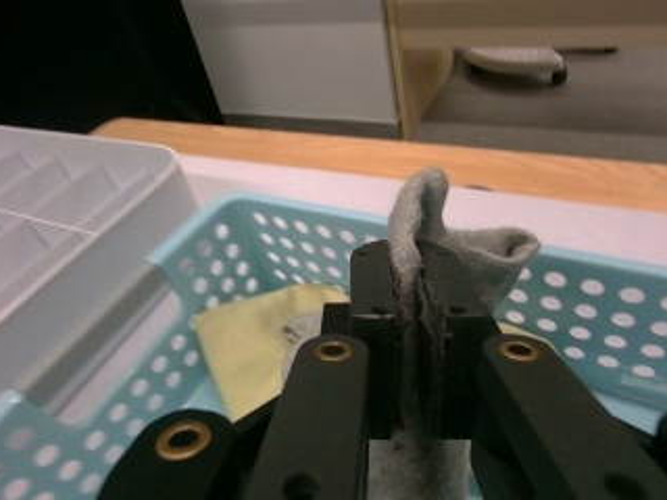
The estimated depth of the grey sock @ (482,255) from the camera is 14.1 cm.
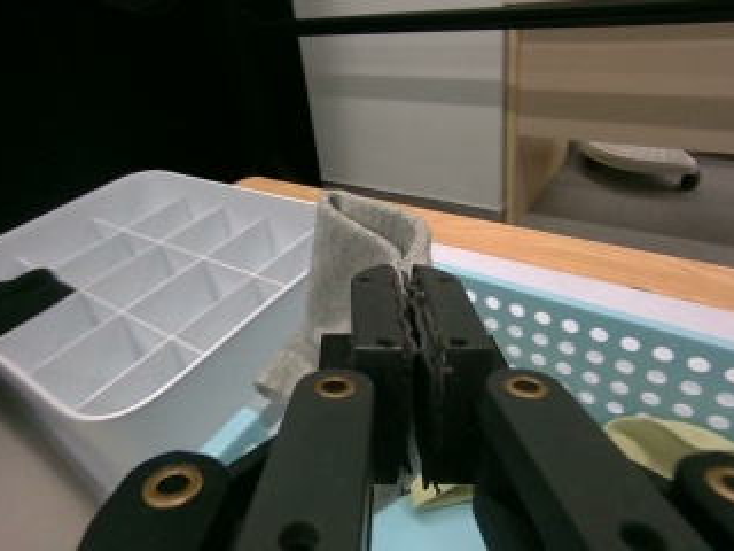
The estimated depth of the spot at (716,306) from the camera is 39.4 cm.
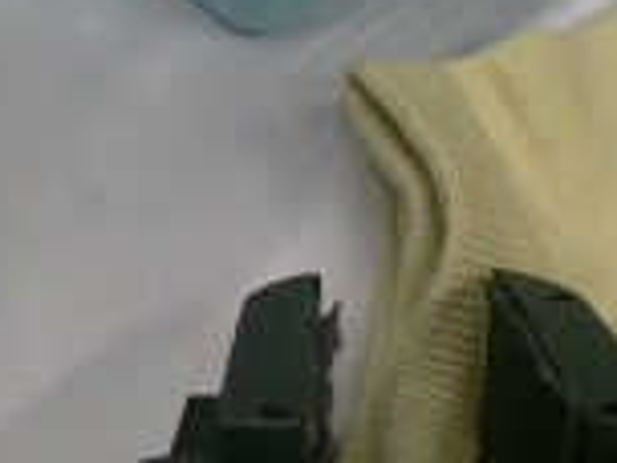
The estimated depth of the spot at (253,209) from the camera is 13.0 cm.
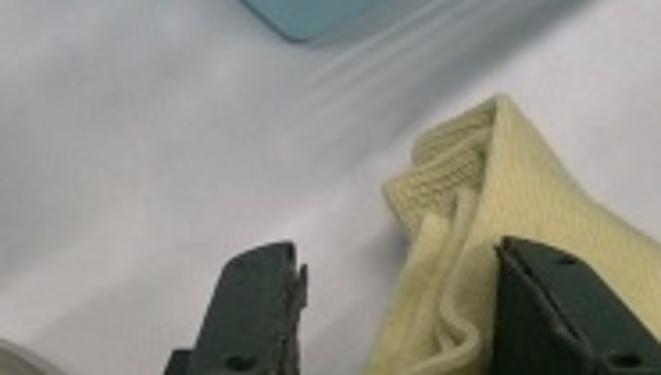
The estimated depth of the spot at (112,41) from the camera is 15.8 cm.
